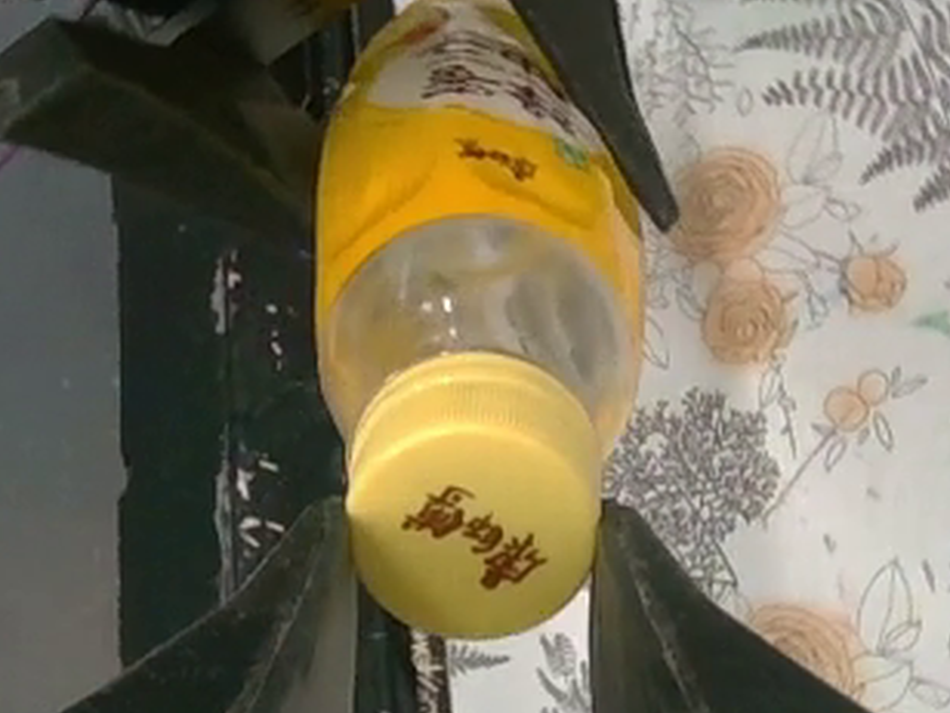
- Can you measure the bottle seen at x=479, y=220 to the yellow cap seen at x=473, y=461? Round it.
- about 0.05 metres
- Let's figure out how wide the yellow cap is. Round it.
- about 0.03 metres
- How far does the bottle lie from the point of view of this shot? Round it.
- about 0.17 metres
- Compute the depth of the yellow cap in camera coordinates. Round it.
- about 0.13 metres
